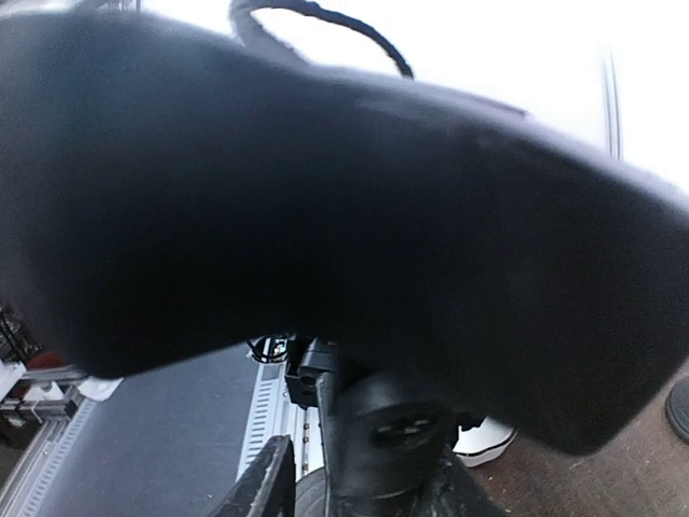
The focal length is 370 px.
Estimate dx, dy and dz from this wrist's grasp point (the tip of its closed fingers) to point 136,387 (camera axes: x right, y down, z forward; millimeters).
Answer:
(-388, 183, 462)

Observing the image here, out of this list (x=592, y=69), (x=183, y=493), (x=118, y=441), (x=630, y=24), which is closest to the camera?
(x=183, y=493)

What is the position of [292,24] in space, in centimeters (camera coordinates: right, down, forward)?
(-10.8, -43.1, 58.2)

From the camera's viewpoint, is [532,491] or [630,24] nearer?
[532,491]

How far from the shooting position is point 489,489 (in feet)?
0.973

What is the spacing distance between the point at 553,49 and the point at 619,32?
0.182 meters

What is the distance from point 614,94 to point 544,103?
203 millimetres

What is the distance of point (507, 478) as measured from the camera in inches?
11.83

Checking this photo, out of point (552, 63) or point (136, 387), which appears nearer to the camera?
point (136, 387)

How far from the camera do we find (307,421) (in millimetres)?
439

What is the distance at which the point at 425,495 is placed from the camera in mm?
62

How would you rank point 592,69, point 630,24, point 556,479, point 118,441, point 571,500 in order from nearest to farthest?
point 571,500 < point 556,479 < point 118,441 < point 630,24 < point 592,69

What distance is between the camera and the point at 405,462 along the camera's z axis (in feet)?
0.178

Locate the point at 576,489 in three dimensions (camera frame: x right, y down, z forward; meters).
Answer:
(0.223, 0.230, 0.261)

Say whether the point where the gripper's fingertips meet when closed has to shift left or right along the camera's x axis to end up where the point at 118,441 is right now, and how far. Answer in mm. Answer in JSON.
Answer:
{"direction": "left", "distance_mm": 358}

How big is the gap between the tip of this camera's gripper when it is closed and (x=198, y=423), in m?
0.468

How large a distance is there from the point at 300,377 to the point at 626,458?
14.38 inches

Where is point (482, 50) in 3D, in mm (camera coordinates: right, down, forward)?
(266, -413, 621)

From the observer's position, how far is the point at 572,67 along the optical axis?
63.6 cm

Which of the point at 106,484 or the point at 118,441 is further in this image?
the point at 118,441

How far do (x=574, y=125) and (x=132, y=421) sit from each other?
1.048 m

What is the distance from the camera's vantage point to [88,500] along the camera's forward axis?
0.331 m

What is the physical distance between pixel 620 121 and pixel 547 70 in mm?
229

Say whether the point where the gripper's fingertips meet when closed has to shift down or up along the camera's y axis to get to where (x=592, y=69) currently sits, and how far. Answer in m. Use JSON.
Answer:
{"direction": "up", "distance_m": 0.484}

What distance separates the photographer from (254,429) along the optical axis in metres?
0.438

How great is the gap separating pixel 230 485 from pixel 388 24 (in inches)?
30.58

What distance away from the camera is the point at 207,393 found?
0.517 metres
